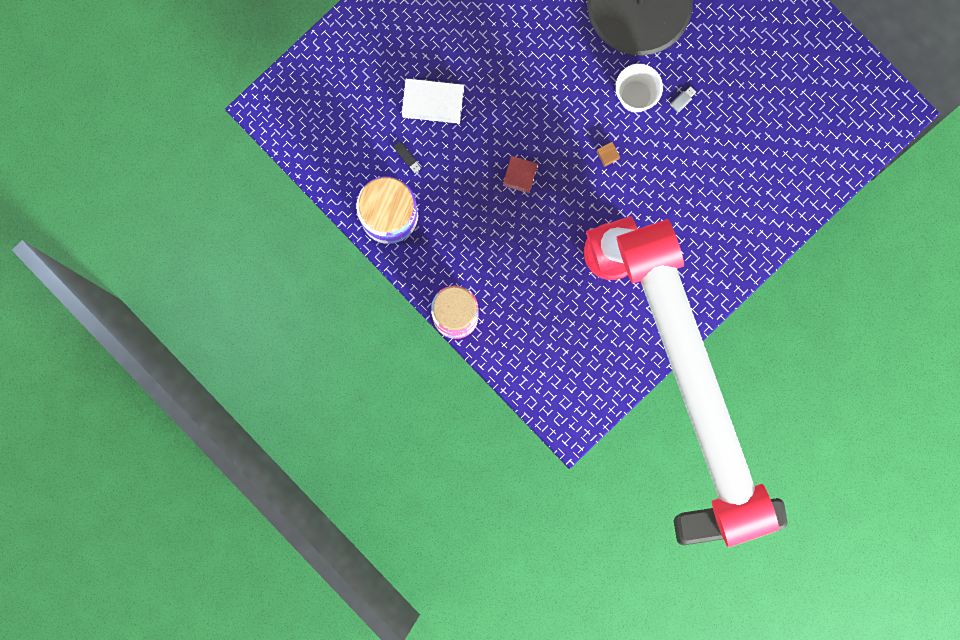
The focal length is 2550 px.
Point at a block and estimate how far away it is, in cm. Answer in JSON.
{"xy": [432, 101], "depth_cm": 377.9}
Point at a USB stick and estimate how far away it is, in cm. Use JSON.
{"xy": [406, 156], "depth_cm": 380.6}
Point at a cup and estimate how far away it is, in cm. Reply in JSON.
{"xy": [639, 87], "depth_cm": 382.0}
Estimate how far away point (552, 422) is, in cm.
378.5
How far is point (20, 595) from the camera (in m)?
4.477
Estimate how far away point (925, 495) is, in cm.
449.0
